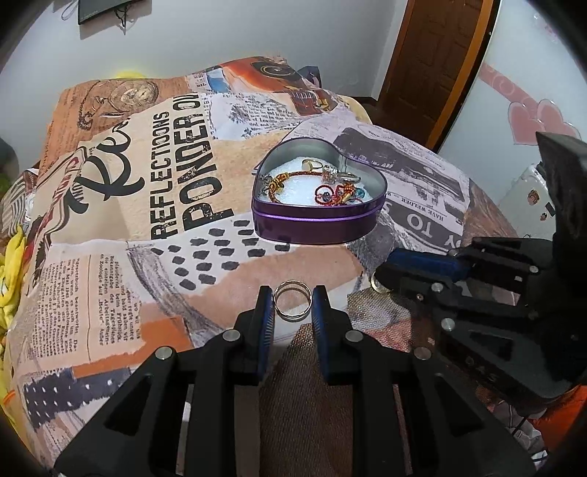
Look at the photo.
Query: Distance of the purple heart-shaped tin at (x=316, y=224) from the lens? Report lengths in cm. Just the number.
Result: 14.5
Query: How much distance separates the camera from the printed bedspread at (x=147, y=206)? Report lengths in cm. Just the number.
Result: 16.8
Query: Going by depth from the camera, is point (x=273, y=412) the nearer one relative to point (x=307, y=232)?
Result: yes
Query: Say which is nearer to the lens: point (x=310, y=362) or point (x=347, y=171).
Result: point (x=310, y=362)
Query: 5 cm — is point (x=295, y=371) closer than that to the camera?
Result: no
